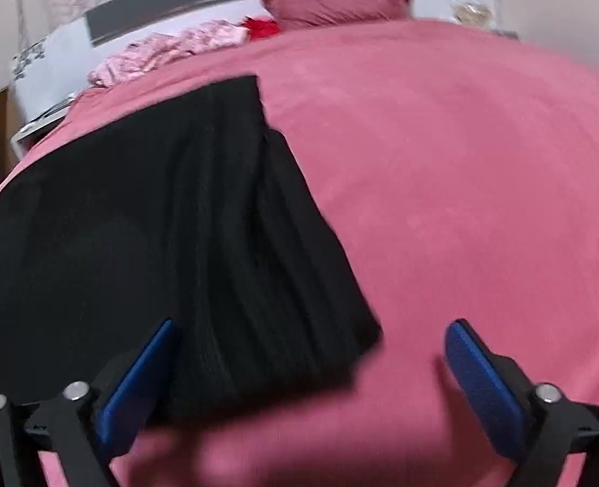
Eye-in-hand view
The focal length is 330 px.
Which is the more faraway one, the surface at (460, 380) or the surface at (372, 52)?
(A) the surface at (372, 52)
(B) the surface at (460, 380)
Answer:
(A)
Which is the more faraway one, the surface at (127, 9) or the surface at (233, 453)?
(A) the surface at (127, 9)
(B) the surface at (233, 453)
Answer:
(A)
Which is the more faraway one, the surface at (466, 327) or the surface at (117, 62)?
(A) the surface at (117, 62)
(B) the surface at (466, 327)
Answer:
(A)
